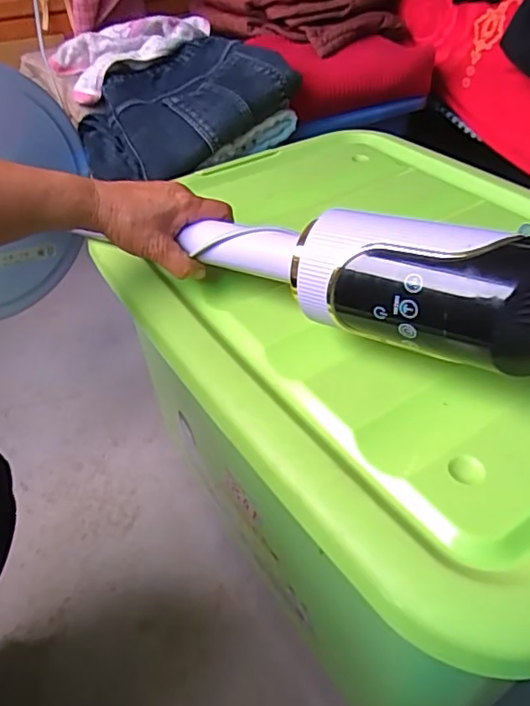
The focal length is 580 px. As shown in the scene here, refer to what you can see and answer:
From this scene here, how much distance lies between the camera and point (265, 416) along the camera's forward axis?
16.76 inches

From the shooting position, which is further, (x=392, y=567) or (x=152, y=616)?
(x=152, y=616)

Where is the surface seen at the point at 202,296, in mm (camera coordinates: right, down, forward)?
(-59, -54, 538)

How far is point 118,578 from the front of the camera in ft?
2.447

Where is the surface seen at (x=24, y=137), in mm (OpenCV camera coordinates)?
(-313, -280, 717)

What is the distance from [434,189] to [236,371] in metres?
0.400

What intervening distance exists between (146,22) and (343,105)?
33.2 centimetres

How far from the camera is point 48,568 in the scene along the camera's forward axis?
0.759m

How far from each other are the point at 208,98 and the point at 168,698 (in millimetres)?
710

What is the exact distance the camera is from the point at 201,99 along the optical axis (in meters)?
0.745

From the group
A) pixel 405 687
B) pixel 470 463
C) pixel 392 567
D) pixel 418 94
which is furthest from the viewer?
pixel 418 94

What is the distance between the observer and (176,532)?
784 mm

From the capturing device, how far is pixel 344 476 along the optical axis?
0.383 meters

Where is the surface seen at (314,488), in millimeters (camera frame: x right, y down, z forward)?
(31, 83, 379)

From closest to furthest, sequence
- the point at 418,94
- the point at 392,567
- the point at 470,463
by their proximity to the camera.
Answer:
the point at 392,567 → the point at 470,463 → the point at 418,94

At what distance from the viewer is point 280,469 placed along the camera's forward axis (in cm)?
39.6

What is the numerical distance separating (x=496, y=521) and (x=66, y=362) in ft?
2.675

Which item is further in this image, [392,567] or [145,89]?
[145,89]

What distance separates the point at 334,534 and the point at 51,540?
549 mm

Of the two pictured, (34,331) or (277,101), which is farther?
(34,331)

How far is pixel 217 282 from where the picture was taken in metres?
0.545

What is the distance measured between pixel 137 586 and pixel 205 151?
0.549 metres

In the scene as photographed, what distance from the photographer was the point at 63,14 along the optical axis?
936 mm
